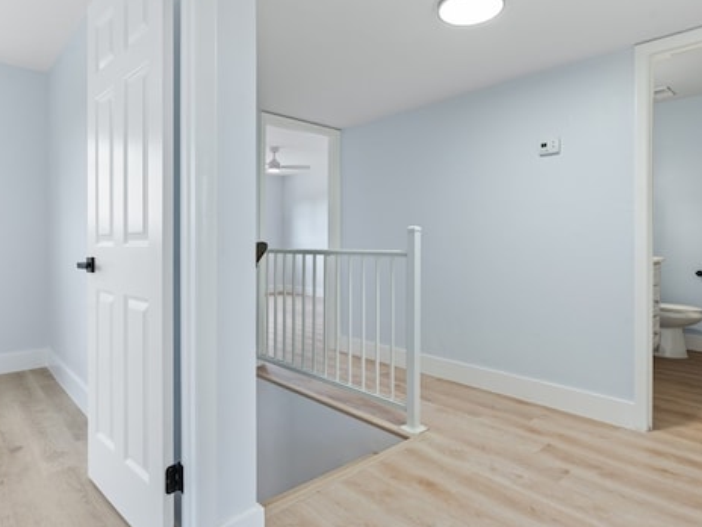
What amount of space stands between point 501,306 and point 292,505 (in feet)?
6.42

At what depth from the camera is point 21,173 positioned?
10.9ft

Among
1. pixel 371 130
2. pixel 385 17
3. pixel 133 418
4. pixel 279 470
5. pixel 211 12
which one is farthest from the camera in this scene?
pixel 371 130

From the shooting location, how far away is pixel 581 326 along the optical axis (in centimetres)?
267

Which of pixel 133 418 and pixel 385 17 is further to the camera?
pixel 385 17

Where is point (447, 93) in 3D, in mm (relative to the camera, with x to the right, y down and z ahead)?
(704, -1250, 3191)

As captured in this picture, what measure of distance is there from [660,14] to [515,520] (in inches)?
92.5

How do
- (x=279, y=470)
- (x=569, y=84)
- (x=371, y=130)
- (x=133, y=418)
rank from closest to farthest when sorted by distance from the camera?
(x=133, y=418) → (x=569, y=84) → (x=279, y=470) → (x=371, y=130)

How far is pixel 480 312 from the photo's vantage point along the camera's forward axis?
3.17 m

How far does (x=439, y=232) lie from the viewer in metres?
3.44

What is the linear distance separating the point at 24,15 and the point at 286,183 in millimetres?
6529

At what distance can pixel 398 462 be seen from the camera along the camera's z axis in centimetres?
207

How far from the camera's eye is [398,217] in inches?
148

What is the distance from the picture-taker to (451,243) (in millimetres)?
3358

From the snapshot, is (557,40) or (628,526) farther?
(557,40)

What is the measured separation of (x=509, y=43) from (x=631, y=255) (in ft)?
4.46

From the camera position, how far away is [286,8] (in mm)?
2054

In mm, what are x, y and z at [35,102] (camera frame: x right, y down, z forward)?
(-2442, -1249, 3335)

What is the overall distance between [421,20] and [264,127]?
1873mm

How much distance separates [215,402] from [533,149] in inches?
98.8

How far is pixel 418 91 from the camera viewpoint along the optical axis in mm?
3163

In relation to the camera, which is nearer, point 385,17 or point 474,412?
point 385,17

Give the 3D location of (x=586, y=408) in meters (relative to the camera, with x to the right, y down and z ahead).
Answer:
(1.40, 0.86, 2.63)
